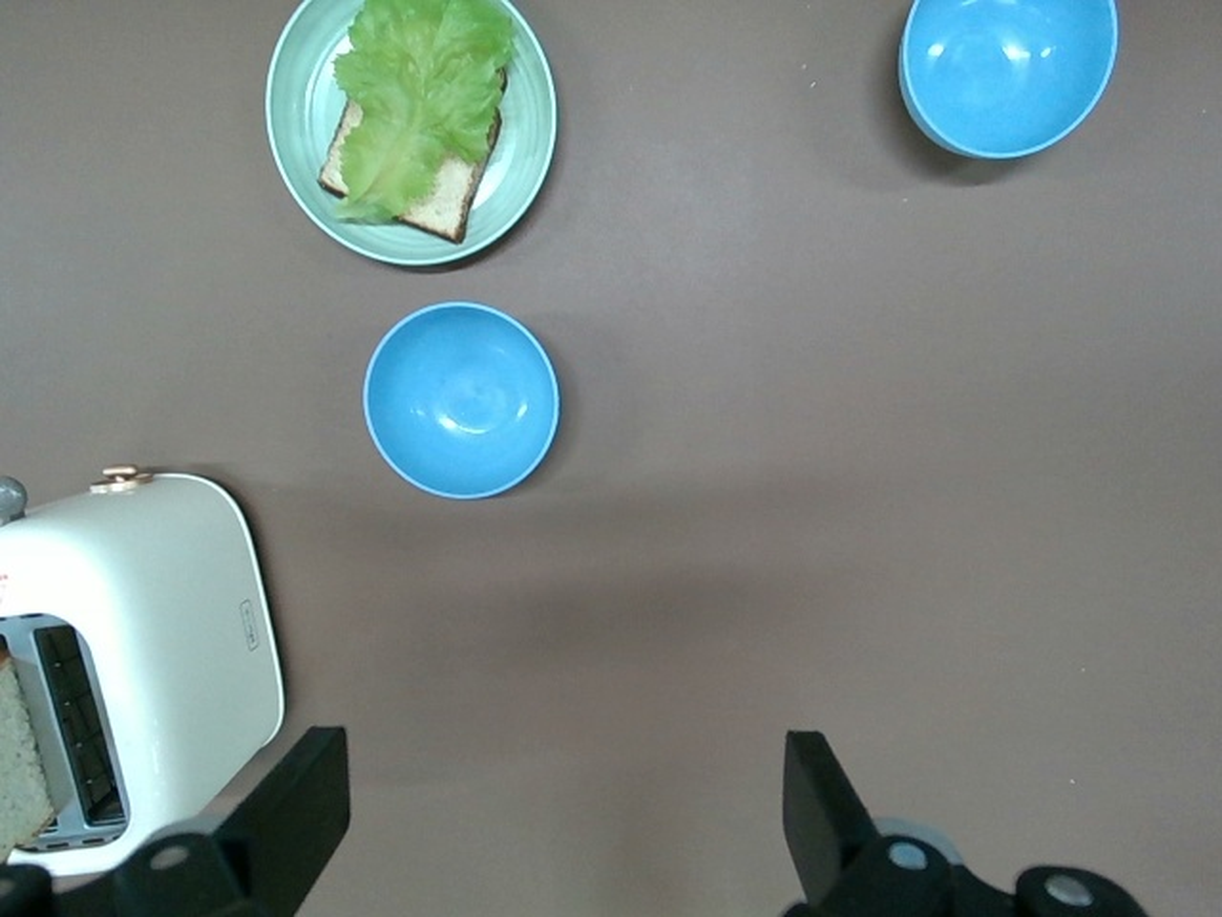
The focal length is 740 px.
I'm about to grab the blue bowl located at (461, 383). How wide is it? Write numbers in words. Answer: thirteen centimetres
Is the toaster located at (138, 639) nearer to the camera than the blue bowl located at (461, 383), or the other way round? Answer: the toaster
